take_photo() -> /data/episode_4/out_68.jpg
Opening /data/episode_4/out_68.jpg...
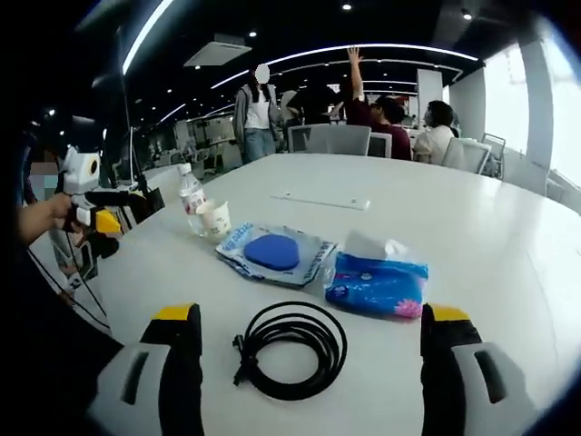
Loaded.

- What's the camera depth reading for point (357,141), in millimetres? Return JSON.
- {"value_mm": 1074}
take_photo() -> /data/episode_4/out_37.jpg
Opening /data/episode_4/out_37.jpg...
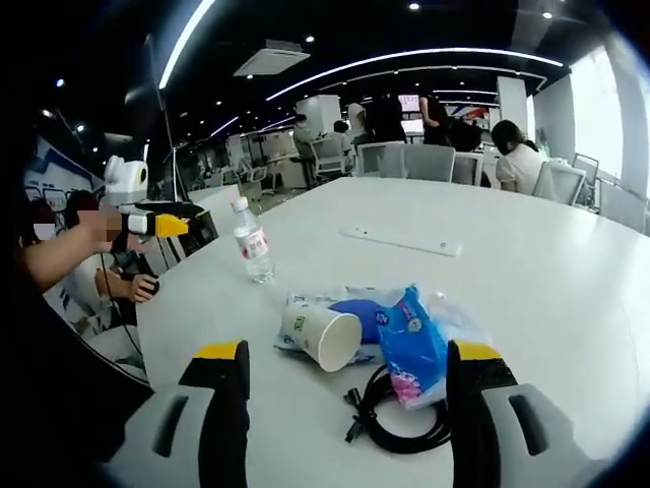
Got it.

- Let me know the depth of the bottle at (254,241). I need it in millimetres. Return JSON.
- {"value_mm": 386}
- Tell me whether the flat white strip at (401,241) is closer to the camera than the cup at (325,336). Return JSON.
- {"value": false}
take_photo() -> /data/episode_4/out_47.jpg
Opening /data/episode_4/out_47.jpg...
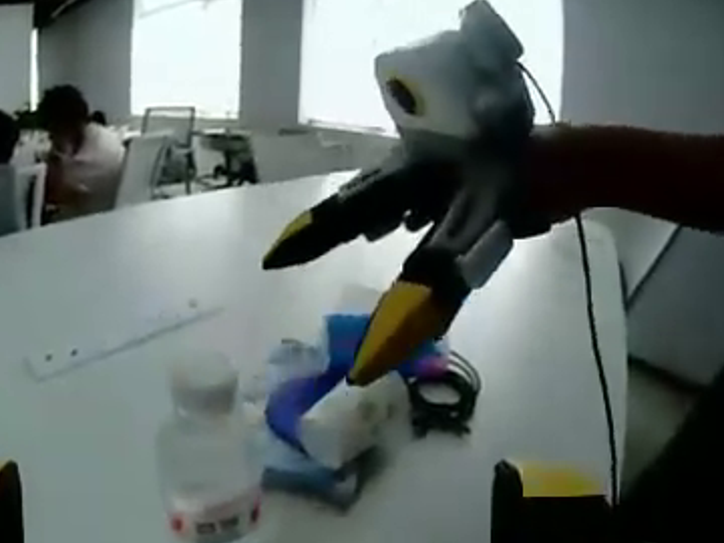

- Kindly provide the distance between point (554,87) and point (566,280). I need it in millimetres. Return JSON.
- {"value_mm": 1671}
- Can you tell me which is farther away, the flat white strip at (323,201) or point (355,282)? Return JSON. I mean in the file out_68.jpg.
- {"value": "flat white strip at (323,201)"}
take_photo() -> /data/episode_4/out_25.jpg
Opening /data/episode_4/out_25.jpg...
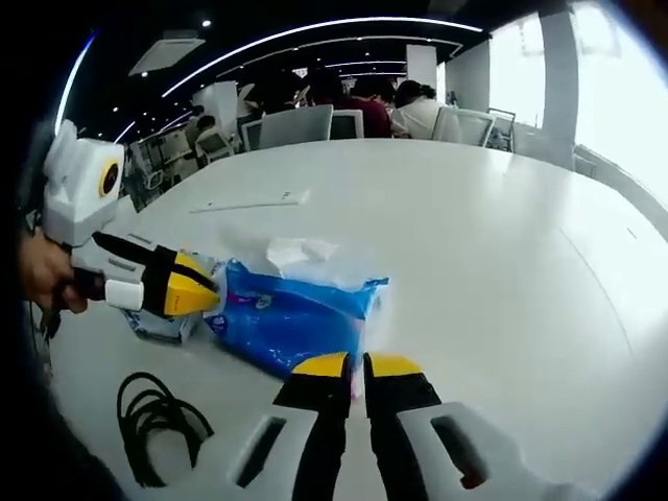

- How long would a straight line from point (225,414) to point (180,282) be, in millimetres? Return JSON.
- {"value_mm": 107}
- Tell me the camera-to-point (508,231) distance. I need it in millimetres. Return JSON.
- {"value_mm": 265}
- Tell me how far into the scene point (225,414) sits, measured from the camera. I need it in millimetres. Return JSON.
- {"value_mm": 110}
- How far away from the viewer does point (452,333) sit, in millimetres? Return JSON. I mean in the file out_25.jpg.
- {"value_mm": 159}
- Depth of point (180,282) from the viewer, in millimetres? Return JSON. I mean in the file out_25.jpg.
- {"value_mm": 131}
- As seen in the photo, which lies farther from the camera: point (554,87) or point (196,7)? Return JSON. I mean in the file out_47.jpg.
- {"value": "point (196,7)"}
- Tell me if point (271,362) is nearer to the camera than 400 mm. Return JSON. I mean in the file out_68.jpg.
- {"value": true}
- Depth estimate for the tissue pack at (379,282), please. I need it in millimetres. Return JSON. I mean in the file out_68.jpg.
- {"value_mm": 237}
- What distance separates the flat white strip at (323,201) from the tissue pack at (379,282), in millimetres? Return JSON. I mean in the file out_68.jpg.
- {"value_mm": 336}
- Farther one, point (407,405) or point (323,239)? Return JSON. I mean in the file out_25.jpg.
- {"value": "point (323,239)"}
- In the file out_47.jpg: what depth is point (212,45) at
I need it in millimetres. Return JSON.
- {"value_mm": 3156}
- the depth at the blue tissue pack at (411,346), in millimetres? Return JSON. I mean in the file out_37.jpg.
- {"value_mm": 195}
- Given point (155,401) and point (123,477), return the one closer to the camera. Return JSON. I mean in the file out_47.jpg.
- {"value": "point (123,477)"}
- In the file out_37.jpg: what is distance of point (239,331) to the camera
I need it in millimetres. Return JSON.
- {"value_mm": 317}
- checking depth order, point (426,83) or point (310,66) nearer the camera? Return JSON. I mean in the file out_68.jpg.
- {"value": "point (426,83)"}
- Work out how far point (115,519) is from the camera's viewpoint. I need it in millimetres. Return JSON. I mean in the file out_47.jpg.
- {"value_mm": 248}
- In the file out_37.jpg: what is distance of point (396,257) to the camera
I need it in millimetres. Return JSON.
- {"value_mm": 445}
